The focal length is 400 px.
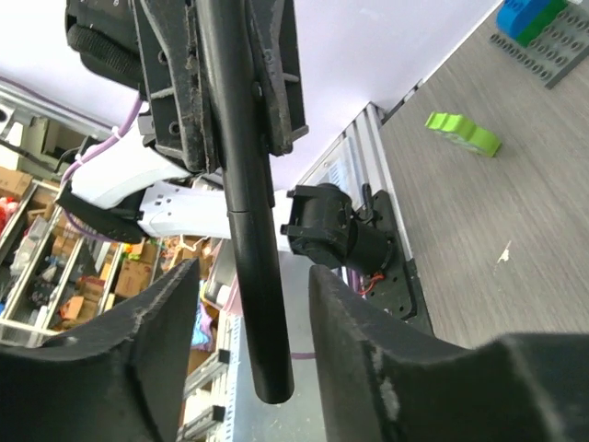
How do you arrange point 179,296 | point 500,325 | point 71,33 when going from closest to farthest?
1. point 179,296
2. point 71,33
3. point 500,325

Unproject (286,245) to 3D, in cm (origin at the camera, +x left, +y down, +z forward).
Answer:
(1.1, 2.9, 47.8)

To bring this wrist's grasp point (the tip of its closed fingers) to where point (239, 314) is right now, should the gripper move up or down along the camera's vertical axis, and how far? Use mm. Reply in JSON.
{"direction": "down", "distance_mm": 178}

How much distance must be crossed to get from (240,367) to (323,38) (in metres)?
0.619

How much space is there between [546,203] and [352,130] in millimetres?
413

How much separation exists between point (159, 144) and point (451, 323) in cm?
35.6

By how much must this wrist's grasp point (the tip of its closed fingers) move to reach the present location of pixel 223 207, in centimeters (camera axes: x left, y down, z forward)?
(7.2, -3.4, 33.2)

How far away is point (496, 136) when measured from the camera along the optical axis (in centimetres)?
45.3

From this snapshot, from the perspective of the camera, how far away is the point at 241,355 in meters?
0.798

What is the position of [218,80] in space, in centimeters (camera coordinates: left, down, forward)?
(2.0, -3.7, 10.3)

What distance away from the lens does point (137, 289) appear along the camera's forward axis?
12.548 feet

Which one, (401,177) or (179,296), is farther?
(401,177)

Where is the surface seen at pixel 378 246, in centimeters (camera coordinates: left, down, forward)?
(-10.3, 3.2, 50.5)

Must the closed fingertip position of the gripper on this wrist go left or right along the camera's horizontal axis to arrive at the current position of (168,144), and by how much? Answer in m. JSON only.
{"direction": "left", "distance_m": 0.039}

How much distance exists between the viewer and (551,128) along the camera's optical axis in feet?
1.319

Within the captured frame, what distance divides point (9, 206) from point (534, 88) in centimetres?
421.6

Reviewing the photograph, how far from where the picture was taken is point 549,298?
0.345m

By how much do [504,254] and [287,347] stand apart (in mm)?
342

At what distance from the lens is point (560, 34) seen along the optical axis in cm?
41.9

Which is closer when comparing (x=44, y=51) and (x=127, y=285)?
(x=44, y=51)

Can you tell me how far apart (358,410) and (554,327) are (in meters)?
0.335

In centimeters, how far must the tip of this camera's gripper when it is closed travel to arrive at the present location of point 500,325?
31.0

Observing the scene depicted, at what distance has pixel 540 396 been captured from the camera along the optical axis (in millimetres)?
33

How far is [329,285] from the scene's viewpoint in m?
0.113

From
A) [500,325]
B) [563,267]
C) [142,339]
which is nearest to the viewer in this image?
[142,339]

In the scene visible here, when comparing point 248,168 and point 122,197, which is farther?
point 122,197

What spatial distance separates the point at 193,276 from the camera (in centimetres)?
12.4
